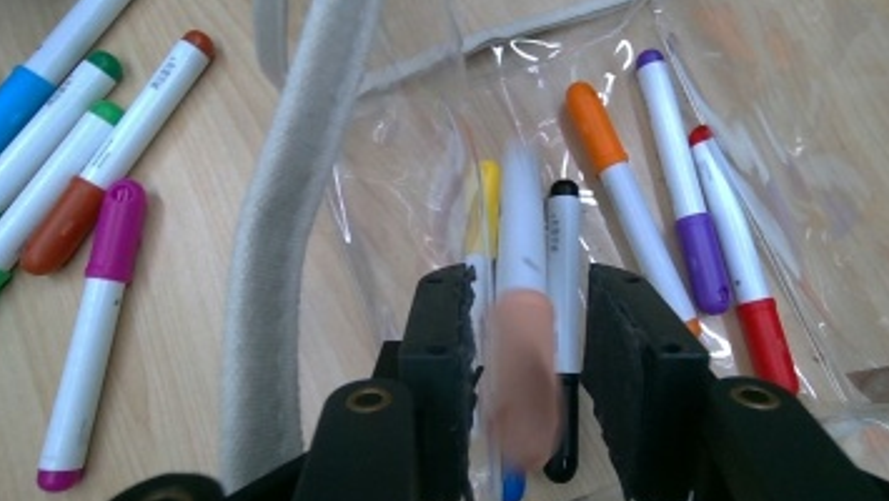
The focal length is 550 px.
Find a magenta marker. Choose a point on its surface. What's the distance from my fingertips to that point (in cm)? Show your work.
Where the fingertips would meet: at (525, 302), depth ≈ 11.2 cm
Magenta marker: at (108, 271), depth ≈ 23.6 cm
Forward = object depth − fingertip depth = 23.6 − 11.2 = 12.4 cm
Right of the fingertips ≈ -17.2 cm
Down from the fingertips ≈ -0.6 cm
Straight-line distance = √(forward² + right² + down²) = √(12.4² + (-17.2)² + (-0.6)²) = 21.2 cm
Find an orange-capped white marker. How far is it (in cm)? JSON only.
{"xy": [587, 113], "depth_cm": 26.2}
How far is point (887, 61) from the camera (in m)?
0.292
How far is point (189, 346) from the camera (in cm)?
24.6
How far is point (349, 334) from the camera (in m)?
0.251
